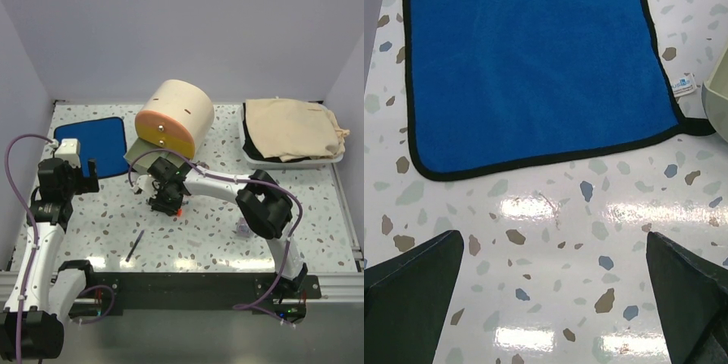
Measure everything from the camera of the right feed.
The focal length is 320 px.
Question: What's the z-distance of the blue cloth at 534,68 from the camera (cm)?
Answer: 35.1 cm

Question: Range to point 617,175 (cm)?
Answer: 32.2 cm

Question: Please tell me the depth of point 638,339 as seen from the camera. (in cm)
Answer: 28.7 cm

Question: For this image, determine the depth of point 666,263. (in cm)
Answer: 11.4 cm

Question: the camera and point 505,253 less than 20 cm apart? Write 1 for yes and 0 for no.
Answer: 0

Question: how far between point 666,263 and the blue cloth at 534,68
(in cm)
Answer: 28.9 cm

